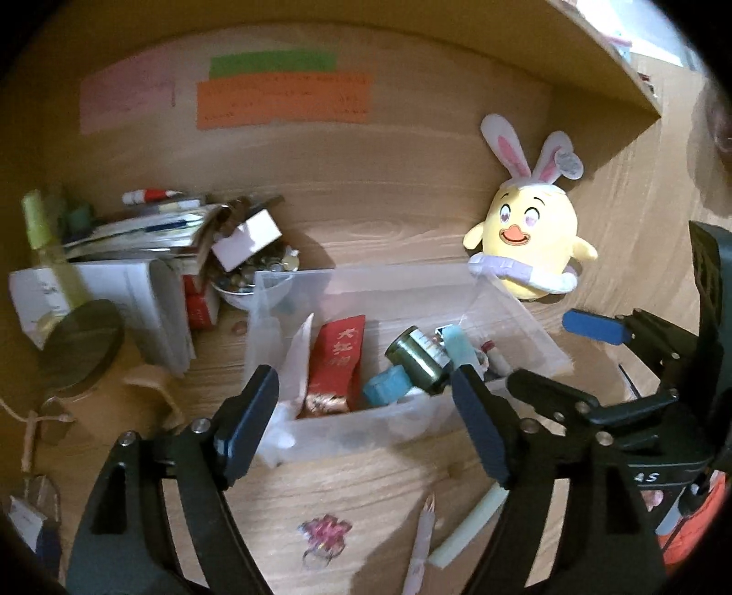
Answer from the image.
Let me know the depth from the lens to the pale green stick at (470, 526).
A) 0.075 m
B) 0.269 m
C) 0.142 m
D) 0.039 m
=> C) 0.142 m
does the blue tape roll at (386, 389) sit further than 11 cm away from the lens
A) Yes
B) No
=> A) Yes
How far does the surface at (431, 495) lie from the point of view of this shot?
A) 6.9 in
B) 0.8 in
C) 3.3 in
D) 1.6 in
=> A) 6.9 in
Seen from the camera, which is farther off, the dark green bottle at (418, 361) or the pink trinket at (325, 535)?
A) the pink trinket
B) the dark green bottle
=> B) the dark green bottle
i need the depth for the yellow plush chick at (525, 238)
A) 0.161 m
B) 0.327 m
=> B) 0.327 m
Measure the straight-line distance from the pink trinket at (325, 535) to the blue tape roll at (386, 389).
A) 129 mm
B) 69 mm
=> A) 129 mm
